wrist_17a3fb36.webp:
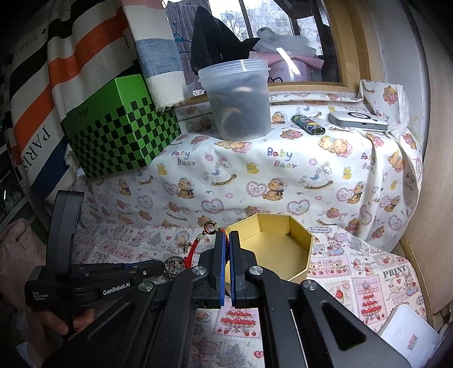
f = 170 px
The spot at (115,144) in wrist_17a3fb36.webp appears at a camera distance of 20.8 cm.
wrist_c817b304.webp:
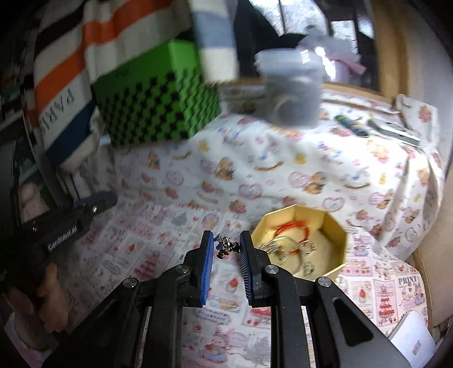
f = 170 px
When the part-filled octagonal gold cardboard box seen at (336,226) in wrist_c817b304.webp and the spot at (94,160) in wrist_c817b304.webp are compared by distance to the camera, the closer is the part-filled octagonal gold cardboard box seen at (336,226) in wrist_c817b304.webp.
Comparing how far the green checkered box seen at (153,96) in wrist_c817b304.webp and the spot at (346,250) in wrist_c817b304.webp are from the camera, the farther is the green checkered box seen at (153,96) in wrist_c817b304.webp.
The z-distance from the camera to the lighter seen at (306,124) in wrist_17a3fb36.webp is 20.8 cm.
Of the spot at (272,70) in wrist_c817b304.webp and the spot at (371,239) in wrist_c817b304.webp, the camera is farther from the spot at (371,239) in wrist_c817b304.webp.
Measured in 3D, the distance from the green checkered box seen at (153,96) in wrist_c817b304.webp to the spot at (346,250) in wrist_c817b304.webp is 30.1 cm.
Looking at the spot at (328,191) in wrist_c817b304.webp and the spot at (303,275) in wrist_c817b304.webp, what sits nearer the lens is the spot at (303,275) in wrist_c817b304.webp.
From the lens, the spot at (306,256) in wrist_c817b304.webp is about 20.5 cm away.
